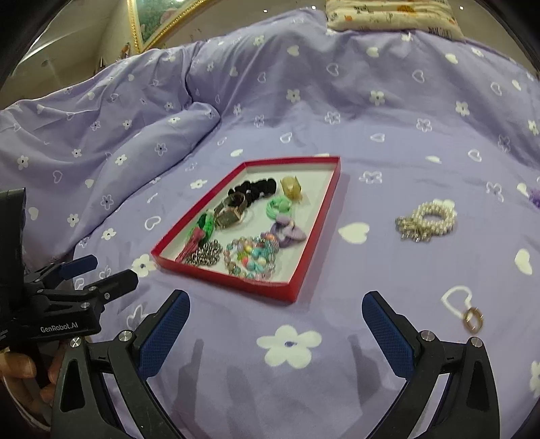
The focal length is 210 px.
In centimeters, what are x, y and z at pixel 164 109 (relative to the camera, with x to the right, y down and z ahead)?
(-49.8, -55.2, 72.6)

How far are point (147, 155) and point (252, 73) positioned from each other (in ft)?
1.43

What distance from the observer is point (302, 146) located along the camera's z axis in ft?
1.55

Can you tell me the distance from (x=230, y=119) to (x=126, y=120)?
0.43 meters

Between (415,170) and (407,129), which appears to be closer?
(415,170)

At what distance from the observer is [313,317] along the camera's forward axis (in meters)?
0.16

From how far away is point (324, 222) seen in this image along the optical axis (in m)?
0.26

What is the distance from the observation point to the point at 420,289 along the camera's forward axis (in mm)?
147

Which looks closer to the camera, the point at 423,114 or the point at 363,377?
the point at 363,377

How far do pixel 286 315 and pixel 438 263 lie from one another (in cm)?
16.2

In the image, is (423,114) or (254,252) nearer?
(254,252)

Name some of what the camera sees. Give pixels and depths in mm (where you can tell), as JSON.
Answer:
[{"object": "pearl bracelet", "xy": [429, 220]}, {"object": "gold ring", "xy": [473, 319]}, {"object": "red tray", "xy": [233, 283], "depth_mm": 191}, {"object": "patterned pillow", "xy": [391, 15]}]

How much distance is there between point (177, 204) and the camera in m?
0.41

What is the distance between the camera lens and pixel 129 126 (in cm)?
59.0

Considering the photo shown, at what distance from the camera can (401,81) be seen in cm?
36.2

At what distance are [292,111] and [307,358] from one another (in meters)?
0.59

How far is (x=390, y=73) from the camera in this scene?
36.7cm

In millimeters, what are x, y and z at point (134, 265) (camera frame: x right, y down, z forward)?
(-209, 51, 256)
